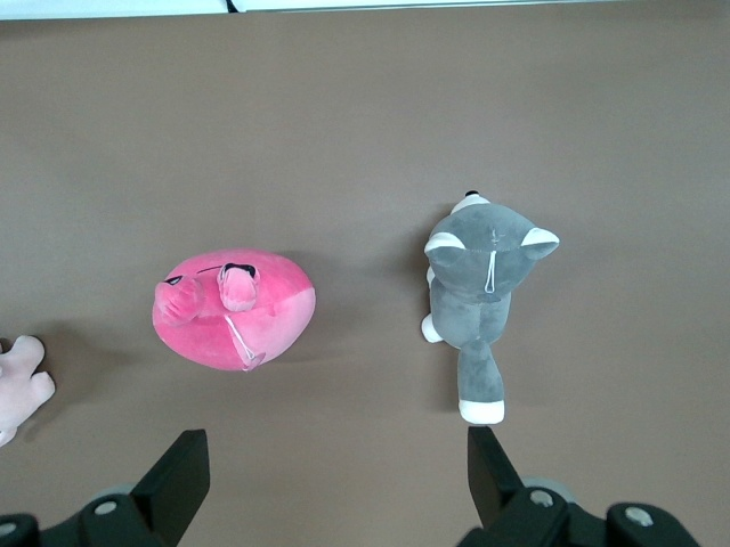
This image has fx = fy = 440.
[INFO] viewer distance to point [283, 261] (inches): 21
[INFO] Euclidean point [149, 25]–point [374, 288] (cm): 47
